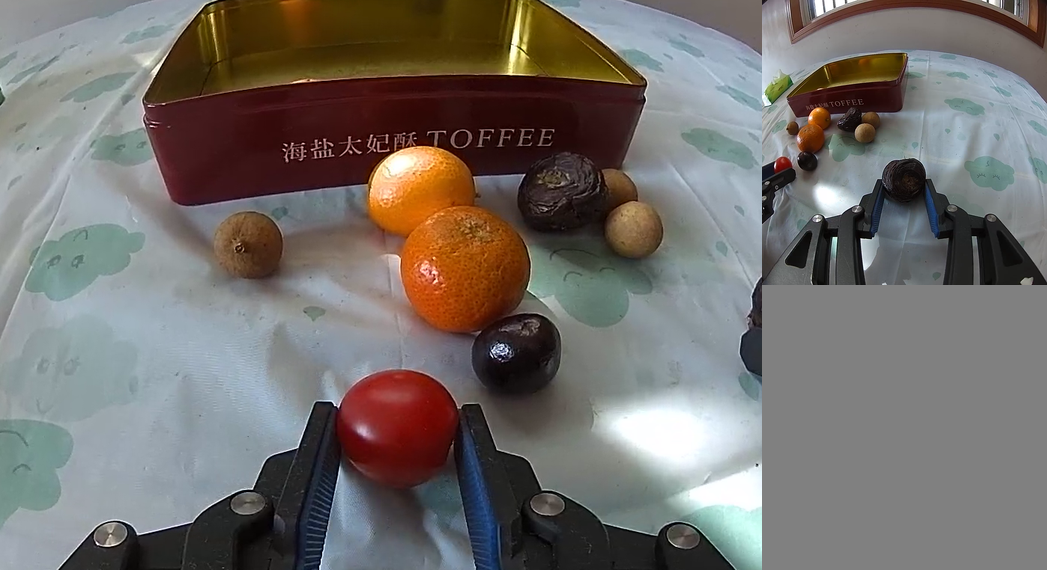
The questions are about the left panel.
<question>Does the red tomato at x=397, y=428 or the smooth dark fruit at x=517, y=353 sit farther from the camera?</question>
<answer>the smooth dark fruit</answer>
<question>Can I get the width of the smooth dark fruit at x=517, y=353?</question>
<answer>27 mm</answer>
